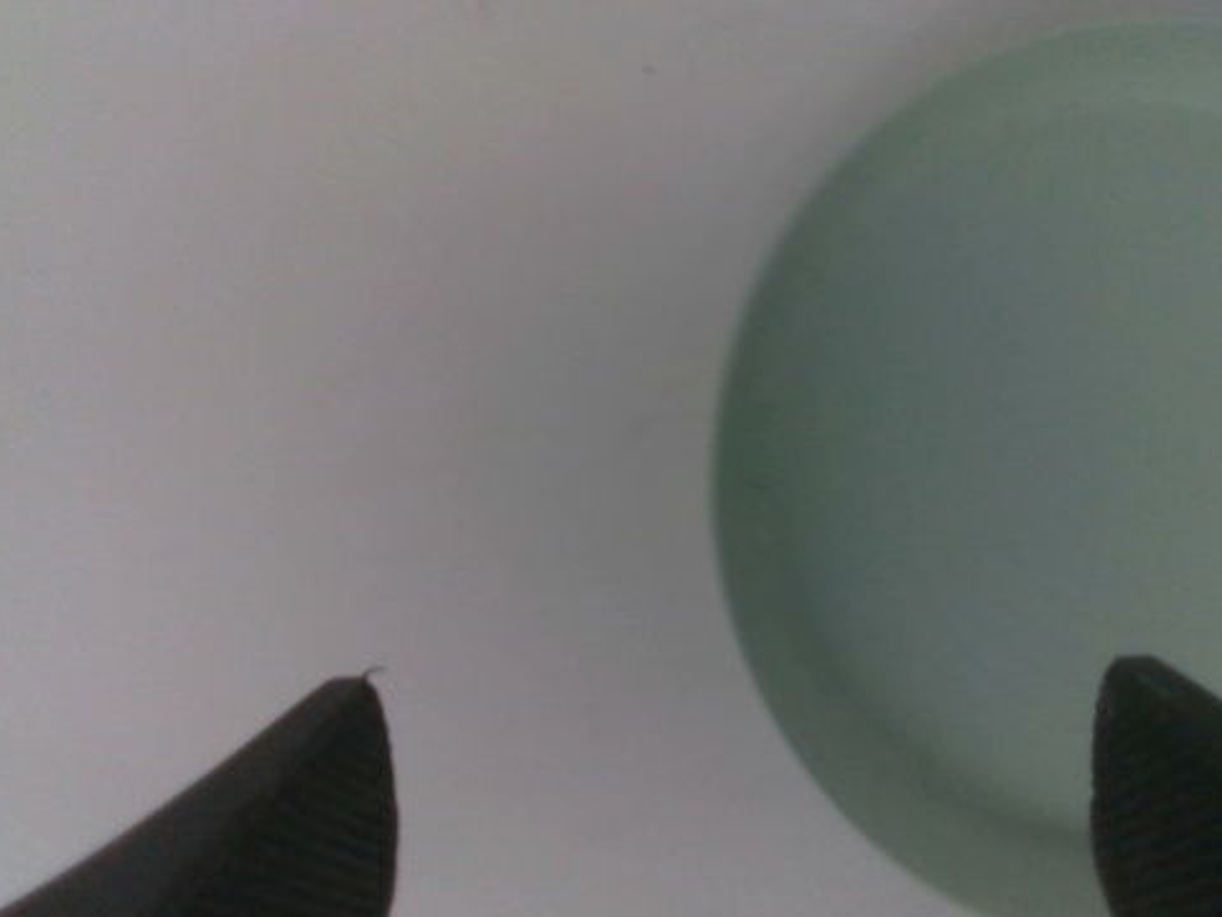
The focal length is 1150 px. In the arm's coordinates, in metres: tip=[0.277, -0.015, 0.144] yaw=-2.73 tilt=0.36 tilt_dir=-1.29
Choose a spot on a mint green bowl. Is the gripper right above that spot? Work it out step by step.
Mint green bowl: pixel (1118, 421)
Where the gripper would land: (704, 582)
Gap right in the picture ≈ 0.089 m
Gap up in the picture ≈ 0.029 m
Picture right, in the arm's axes = (cos(yaw), sin(yaw)) = (cos(-2.73), sin(-2.73)) = (-0.916, -0.400)
Picture up, in the arm's axes = (-sin(yaw), cos(yaw)) = (0.400, -0.916)
Move = gap right × picture right + gap up × picture up = 0.089 × (-0.916, -0.400) + 0.029 × (0.400, -0.916) = (-0.070, -0.062) m
New position = tip + move = (0.277, -0.015) + (-0.070, -0.062) = (0.207, -0.077) m
Distance to move = √((-0.070)² + (-0.062)²) = 0.094 m
Lined up (within 0.02 m)? 0.094 ≥ 0.02, so no
